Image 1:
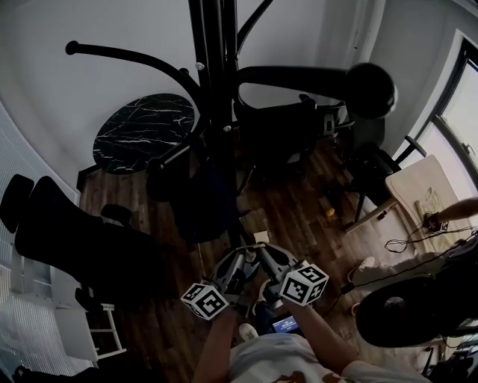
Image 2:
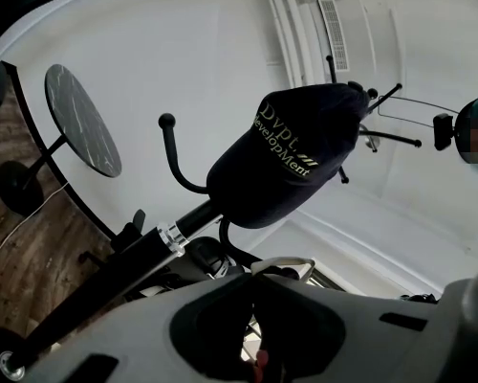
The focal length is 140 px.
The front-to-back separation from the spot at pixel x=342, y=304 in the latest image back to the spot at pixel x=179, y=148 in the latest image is 1321 mm.
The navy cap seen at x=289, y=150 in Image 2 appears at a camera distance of 125 mm.
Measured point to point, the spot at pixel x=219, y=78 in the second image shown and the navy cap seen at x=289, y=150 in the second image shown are 1675 mm apart.
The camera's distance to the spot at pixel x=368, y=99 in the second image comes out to 110 mm.
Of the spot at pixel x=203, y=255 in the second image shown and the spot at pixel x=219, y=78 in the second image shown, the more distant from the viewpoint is the spot at pixel x=219, y=78 in the second image shown.
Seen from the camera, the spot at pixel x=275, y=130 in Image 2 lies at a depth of 131 mm.
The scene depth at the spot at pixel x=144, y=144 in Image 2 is 1192 mm.
